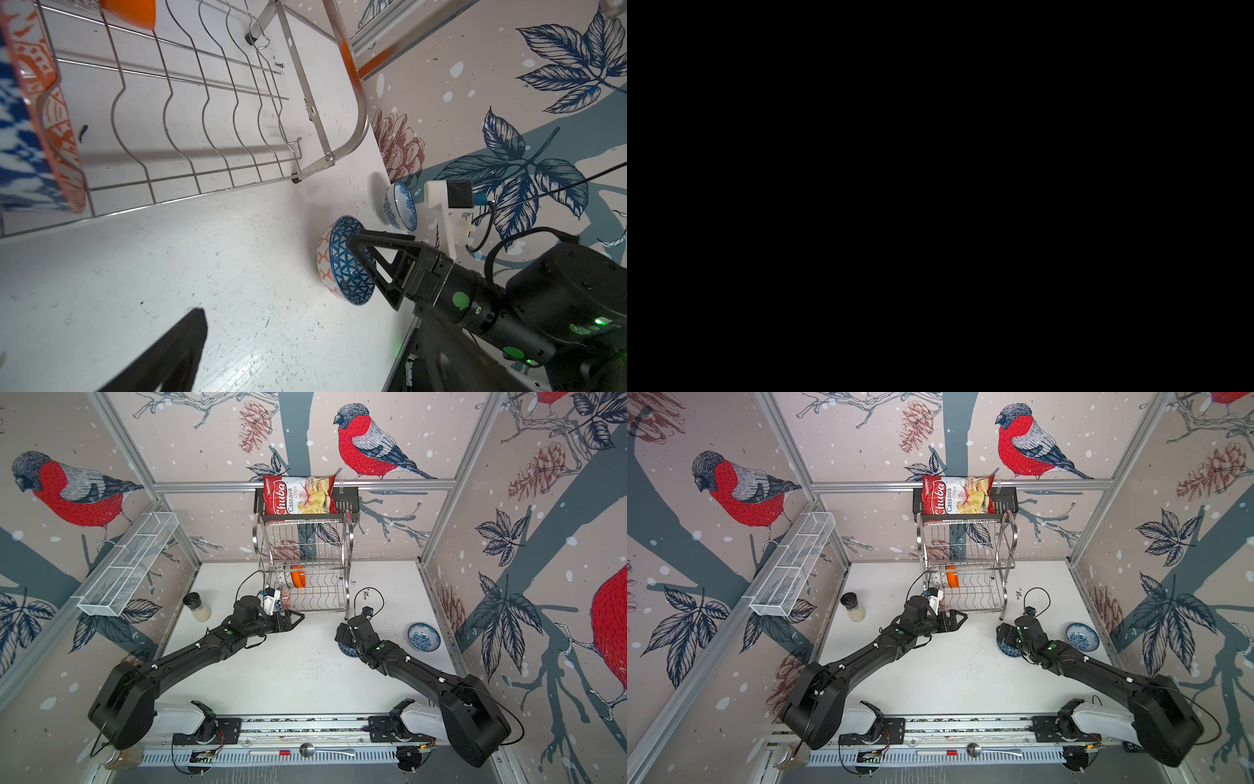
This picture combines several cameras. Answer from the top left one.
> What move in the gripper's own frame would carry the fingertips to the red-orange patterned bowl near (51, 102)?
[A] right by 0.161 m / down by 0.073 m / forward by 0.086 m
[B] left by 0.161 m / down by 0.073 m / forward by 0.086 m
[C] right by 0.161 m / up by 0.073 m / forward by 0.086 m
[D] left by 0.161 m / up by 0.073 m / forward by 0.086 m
D
